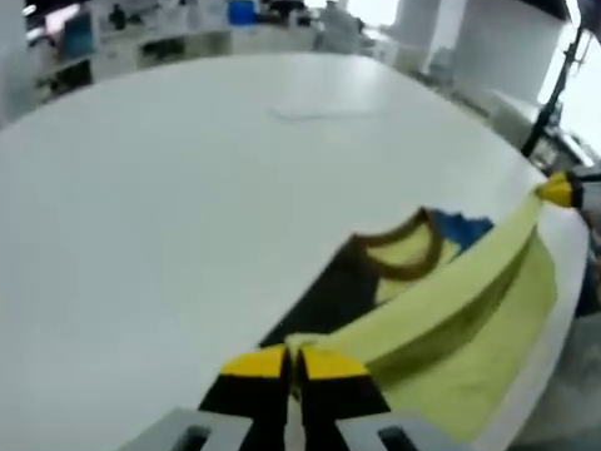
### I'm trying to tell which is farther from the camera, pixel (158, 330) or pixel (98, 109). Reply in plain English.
Pixel (98, 109) is further away.

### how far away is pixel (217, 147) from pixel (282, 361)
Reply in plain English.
approx 34.4cm

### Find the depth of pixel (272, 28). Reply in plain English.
It's 183.0cm away.

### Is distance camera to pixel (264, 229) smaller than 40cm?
Yep.

